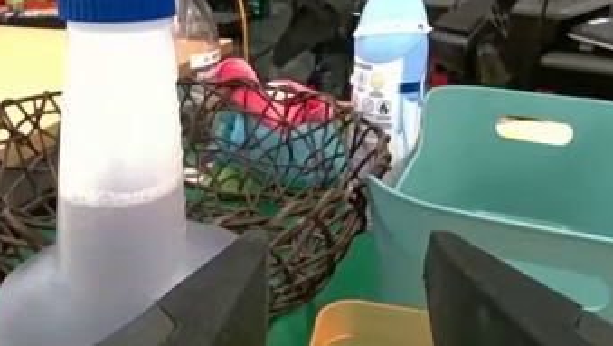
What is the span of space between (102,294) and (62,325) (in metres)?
0.016

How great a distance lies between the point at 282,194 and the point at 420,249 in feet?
0.811

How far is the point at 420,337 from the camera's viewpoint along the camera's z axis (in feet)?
0.988

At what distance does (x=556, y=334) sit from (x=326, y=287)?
35.9cm

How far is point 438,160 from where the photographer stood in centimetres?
52.9

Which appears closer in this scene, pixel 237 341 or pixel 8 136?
pixel 237 341

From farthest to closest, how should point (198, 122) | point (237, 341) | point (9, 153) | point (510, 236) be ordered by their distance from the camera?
point (198, 122)
point (9, 153)
point (510, 236)
point (237, 341)

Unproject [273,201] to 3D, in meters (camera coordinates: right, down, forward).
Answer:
(-0.031, 0.026, 0.536)

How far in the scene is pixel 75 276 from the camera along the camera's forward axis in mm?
175

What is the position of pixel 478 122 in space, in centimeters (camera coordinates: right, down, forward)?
(15.3, -4.6, 53.0)

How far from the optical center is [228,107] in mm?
558

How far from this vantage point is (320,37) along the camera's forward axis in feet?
1.950

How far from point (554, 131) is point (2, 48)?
3.553 ft

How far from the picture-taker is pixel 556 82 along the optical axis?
1.071 metres

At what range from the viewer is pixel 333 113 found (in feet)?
1.628

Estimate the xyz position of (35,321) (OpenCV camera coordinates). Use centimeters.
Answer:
(-8.4, 4.6, 17.8)

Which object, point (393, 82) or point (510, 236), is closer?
point (510, 236)

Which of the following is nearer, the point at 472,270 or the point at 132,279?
the point at 472,270

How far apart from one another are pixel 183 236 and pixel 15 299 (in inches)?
2.28

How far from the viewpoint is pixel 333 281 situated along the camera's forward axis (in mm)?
433

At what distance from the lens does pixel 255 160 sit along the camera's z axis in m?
0.560

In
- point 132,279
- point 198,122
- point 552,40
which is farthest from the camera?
point 552,40

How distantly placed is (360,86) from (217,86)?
0.146 meters
